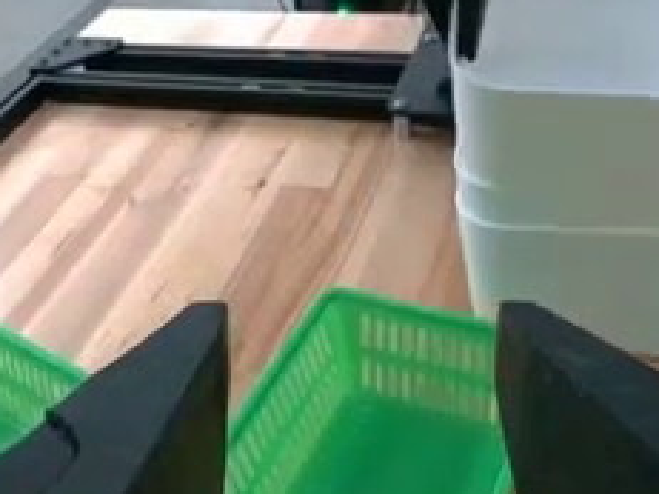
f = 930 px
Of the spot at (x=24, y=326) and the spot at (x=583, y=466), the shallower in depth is the spot at (x=583, y=466).
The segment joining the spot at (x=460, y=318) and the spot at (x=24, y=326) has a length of 27.3 centimetres.
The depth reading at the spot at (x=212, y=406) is 9.0 centimetres.
